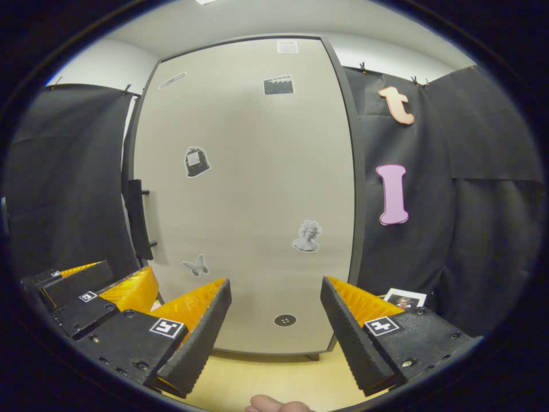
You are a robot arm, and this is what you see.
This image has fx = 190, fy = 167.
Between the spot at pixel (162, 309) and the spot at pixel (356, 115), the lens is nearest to the spot at pixel (162, 309).
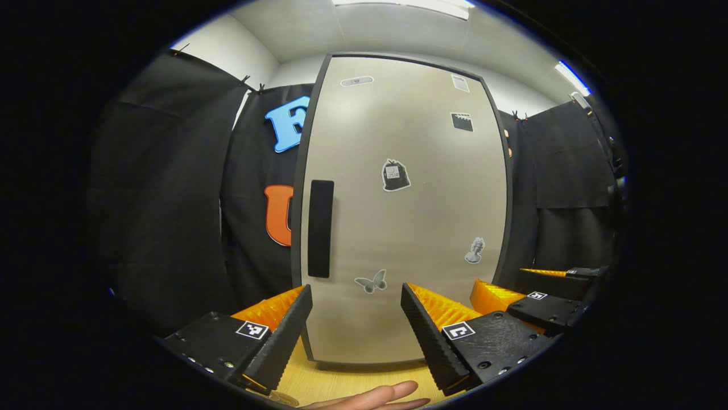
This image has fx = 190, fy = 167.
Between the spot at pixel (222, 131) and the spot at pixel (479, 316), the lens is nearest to the spot at pixel (479, 316).
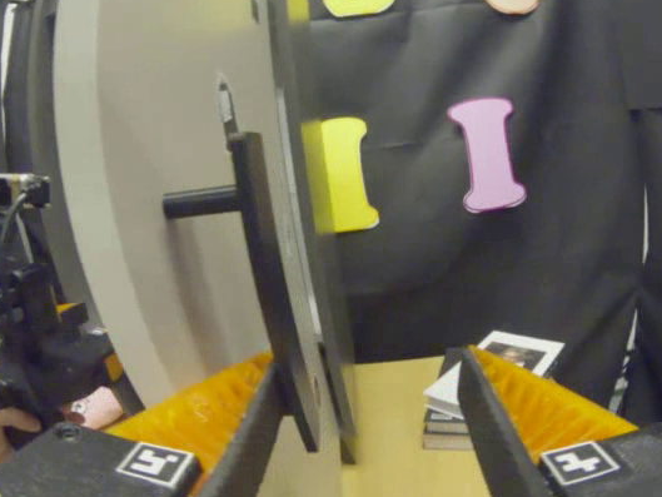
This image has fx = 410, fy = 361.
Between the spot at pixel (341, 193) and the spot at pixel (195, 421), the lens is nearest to the spot at pixel (195, 421).
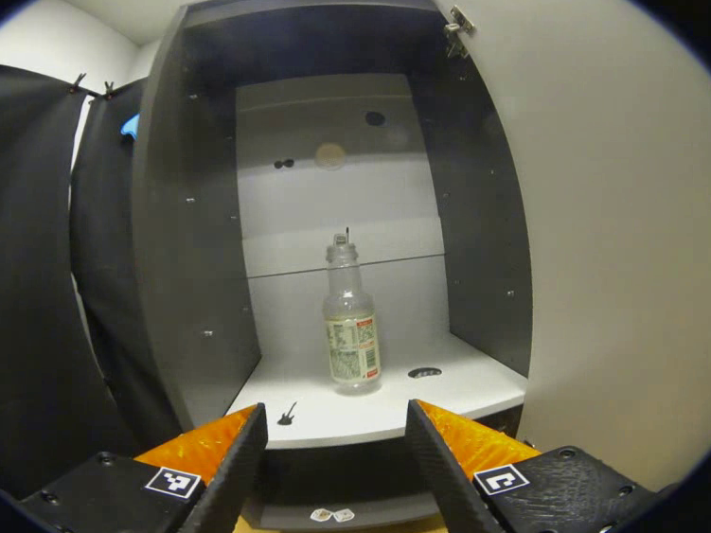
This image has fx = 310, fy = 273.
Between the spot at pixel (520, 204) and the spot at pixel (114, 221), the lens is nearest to the spot at pixel (520, 204).
